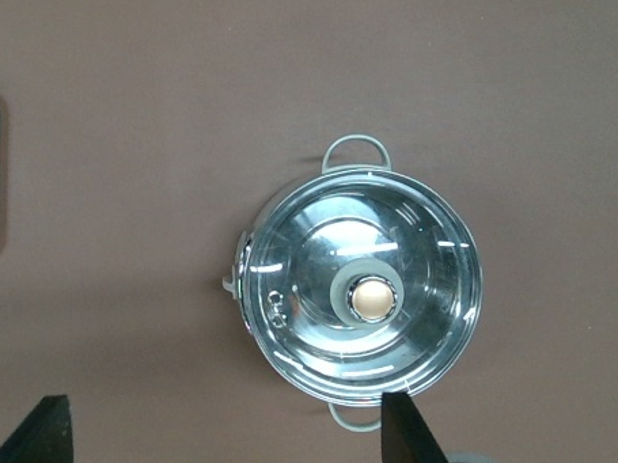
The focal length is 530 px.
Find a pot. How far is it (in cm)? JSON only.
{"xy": [363, 298], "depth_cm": 48.7}
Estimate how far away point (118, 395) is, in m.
0.671
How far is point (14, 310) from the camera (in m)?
0.668
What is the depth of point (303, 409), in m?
0.671
